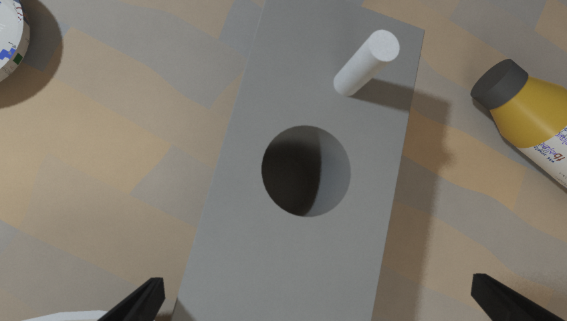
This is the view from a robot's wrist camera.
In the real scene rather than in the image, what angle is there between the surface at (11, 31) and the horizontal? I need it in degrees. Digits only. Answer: 0
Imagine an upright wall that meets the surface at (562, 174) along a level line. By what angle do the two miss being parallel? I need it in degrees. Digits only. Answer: 0
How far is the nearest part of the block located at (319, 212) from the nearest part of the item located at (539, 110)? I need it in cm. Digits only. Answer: 6.9
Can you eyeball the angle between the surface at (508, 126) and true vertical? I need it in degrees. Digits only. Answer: 3
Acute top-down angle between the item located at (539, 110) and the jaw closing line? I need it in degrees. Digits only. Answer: 37
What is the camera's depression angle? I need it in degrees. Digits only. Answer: 76
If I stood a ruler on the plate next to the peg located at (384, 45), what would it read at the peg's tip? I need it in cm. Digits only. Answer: 3.4
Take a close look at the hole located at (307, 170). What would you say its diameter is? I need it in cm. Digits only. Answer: 3.7
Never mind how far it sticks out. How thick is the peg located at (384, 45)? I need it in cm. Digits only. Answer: 1.1
